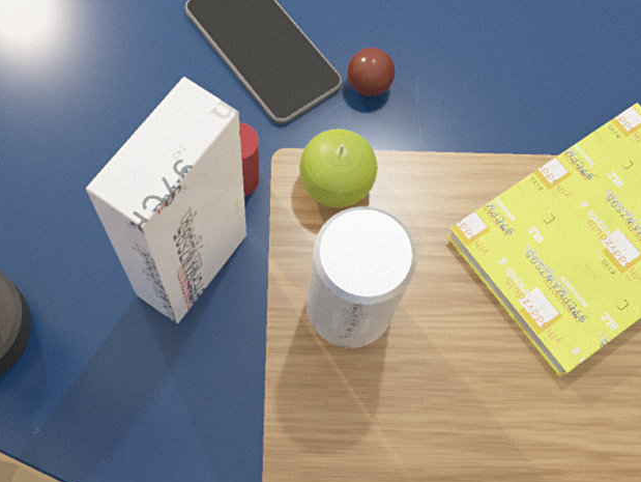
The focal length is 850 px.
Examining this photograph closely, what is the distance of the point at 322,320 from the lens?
60.3 centimetres

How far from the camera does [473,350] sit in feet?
2.13

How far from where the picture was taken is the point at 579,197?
0.68 metres

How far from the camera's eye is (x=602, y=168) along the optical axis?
2.266 feet

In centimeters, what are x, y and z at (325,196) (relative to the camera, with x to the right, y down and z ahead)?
(0.4, -3.4, 64.8)

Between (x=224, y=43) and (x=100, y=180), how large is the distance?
0.29 metres

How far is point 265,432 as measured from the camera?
0.62 metres

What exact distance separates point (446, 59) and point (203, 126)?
32.6 cm

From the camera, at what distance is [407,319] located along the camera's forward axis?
0.65 meters

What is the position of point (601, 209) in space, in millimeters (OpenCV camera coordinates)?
(221, -25, 677)

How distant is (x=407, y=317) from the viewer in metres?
0.66

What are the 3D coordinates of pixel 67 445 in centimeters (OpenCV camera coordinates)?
(-18.0, 14.6, 60.7)

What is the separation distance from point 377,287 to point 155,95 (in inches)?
11.47

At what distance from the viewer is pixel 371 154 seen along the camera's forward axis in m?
0.65

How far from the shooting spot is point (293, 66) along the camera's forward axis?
72.0 centimetres
